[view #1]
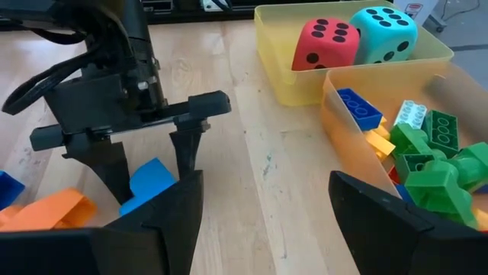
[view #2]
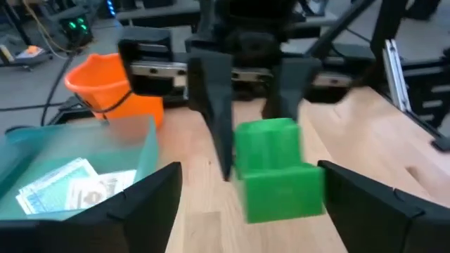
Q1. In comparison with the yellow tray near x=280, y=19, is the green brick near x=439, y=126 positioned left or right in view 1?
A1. Right

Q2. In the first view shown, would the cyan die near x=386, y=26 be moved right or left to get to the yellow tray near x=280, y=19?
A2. Left

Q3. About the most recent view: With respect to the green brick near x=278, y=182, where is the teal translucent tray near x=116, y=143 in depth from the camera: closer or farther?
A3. Farther

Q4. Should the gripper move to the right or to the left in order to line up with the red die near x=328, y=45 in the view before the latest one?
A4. Right

